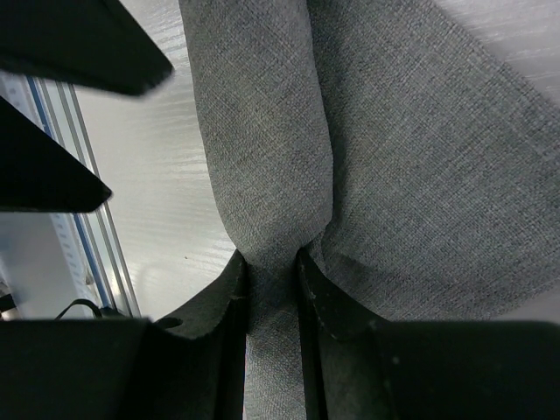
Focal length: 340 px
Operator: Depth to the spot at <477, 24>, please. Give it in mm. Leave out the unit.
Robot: 90
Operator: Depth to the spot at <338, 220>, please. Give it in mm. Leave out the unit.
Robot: 137
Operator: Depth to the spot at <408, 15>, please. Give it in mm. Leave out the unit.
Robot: 100
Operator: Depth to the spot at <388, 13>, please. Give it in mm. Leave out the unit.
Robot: 103
